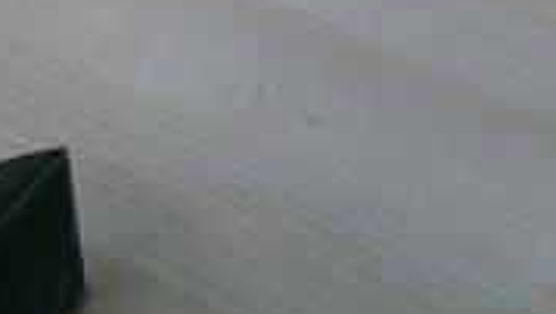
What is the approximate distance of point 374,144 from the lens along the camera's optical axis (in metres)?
0.109

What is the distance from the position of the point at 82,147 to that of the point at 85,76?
13 mm

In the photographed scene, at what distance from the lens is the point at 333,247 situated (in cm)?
10.3

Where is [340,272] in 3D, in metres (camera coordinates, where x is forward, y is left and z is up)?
(0.101, -0.009, -0.017)

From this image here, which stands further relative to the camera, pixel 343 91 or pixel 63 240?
pixel 343 91

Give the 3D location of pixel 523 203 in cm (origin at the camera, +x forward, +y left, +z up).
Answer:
(10.3, -3.8, -0.7)

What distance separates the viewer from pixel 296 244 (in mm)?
103

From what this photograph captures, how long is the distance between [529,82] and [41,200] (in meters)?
0.078

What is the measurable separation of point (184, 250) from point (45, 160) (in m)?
0.030

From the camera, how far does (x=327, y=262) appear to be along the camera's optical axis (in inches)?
4.01

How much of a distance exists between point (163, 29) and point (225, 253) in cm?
4.3

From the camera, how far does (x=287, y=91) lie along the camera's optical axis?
0.114 metres

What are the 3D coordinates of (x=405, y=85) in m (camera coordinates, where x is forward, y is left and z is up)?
(0.113, -0.022, 0.012)

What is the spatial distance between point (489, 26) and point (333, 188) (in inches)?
1.62

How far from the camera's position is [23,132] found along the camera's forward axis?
0.376 ft

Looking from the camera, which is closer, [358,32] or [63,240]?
[63,240]

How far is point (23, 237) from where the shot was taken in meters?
0.075

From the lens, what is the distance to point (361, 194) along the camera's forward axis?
0.347 ft

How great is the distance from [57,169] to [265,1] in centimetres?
5.5

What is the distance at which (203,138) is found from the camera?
11.2cm

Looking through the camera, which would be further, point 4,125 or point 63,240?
point 4,125
